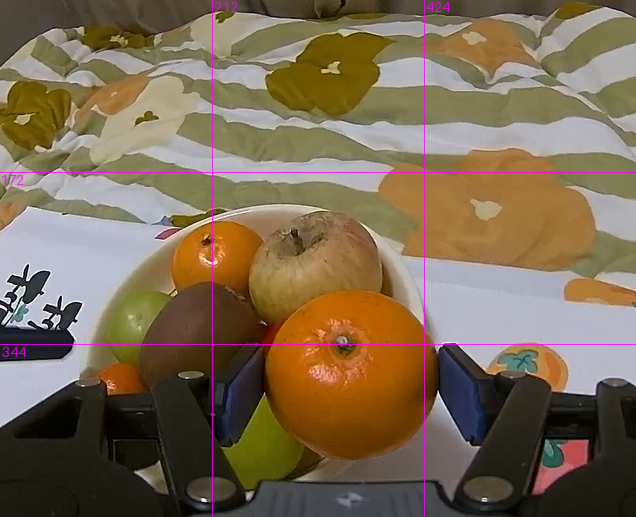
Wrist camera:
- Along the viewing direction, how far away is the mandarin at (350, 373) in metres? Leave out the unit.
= 0.119
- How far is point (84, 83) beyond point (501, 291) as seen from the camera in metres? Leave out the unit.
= 0.816
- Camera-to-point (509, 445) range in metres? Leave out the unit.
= 0.068
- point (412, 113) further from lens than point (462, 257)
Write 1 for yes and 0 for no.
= 1
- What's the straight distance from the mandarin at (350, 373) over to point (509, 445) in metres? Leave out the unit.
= 0.056
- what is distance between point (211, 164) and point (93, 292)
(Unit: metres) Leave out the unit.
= 0.473
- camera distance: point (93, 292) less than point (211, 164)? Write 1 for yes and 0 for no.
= 1
